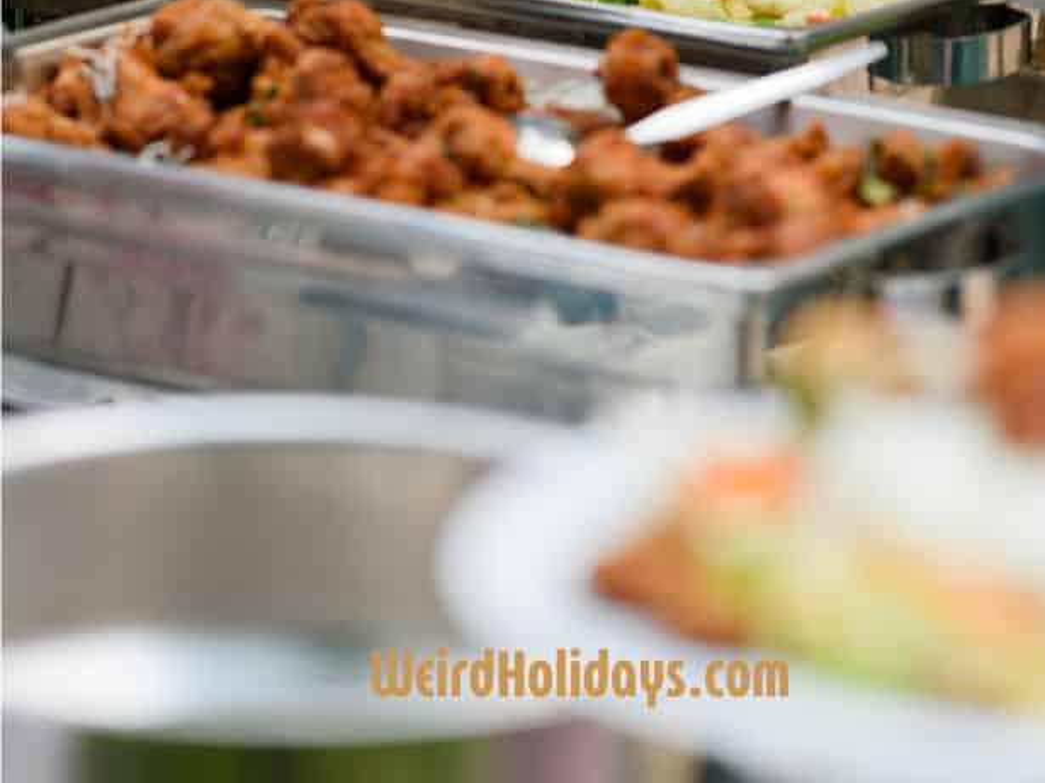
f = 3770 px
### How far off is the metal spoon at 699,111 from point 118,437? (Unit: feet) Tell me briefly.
1.2 ft or so.

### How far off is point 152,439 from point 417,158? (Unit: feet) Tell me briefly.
0.8 ft or so.

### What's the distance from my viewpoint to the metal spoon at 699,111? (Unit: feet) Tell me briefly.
5.6 ft from the camera.

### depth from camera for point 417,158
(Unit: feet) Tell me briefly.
5.5 ft from the camera.

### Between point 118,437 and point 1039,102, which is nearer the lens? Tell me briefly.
Going with point 118,437.

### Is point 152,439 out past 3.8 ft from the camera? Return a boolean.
True

